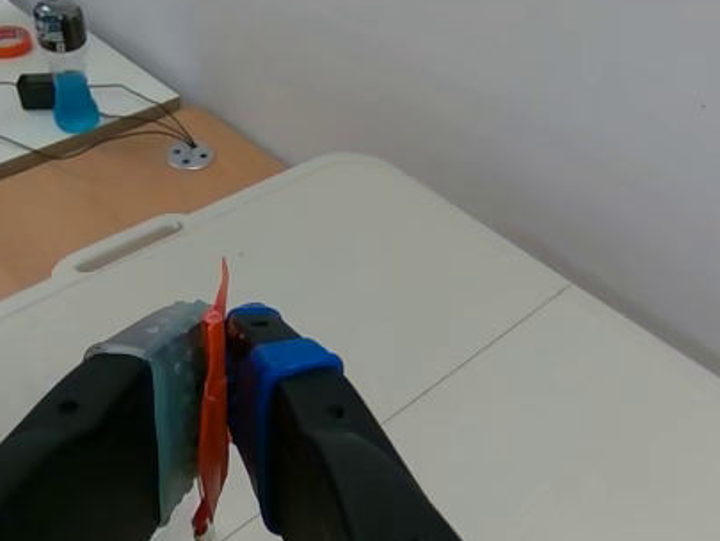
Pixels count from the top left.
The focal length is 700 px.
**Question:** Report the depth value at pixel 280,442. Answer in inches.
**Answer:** 3.9 inches

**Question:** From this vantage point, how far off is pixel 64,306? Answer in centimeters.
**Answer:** 53.0 centimeters

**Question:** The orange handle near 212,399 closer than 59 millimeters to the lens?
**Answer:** no

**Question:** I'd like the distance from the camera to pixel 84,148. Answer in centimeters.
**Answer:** 106.4 centimeters

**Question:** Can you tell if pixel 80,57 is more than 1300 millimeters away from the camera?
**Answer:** no

